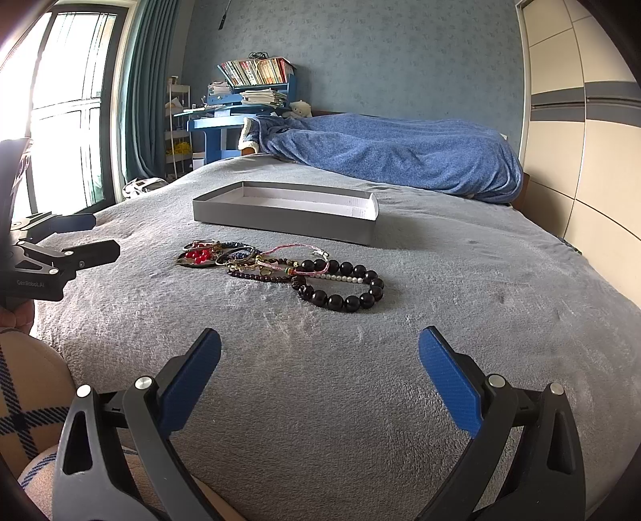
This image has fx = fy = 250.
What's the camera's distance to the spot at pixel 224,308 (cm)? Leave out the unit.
19.2
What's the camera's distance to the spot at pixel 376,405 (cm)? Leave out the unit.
12.3
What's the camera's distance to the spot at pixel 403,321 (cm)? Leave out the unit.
19.6
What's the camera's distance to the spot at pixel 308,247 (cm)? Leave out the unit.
31.4
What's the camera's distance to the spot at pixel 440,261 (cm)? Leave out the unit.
30.9
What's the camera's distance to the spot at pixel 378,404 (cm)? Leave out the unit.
12.4
